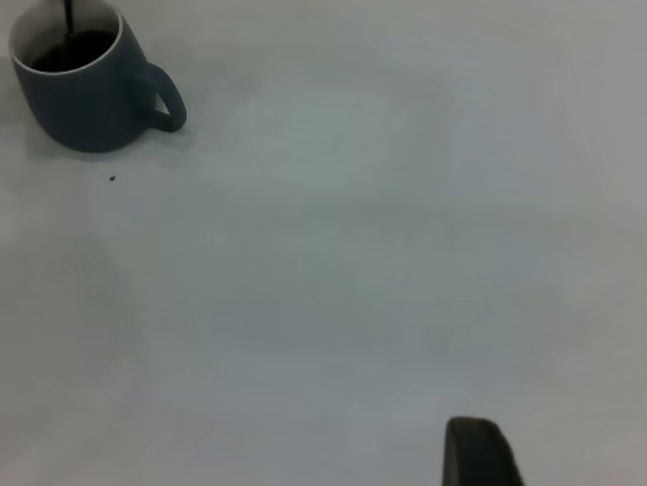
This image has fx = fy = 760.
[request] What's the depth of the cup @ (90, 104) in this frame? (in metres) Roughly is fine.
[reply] 0.48 metres
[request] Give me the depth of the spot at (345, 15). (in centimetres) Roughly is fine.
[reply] 59 centimetres
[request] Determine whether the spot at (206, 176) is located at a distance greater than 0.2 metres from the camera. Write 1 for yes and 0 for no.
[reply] 1
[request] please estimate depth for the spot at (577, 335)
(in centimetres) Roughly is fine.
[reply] 46 centimetres
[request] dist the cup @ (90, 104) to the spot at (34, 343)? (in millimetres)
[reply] 151 millimetres
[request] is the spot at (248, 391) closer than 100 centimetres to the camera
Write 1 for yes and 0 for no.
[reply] 1
